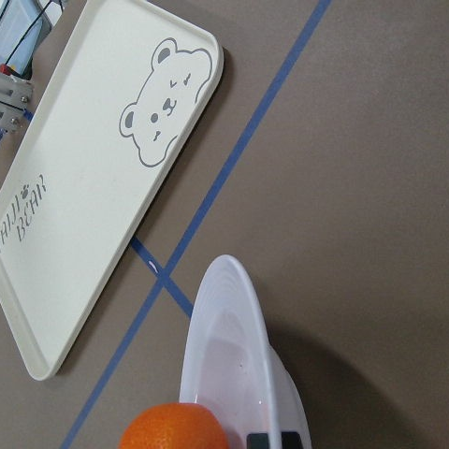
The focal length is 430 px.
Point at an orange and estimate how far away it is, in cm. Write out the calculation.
Location: (166, 426)
Edge pixels: (128, 426), (220, 426)
Apparent span = 220 − 128 = 92 px
Real span ≈ 4.9 cm
Distance from the camera = focal length × real span ÷ apparent span = 430 × 4.9 ÷ 92 = 22.9 cm
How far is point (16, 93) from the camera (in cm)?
56.4
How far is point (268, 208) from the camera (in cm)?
30.6
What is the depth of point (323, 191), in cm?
28.1
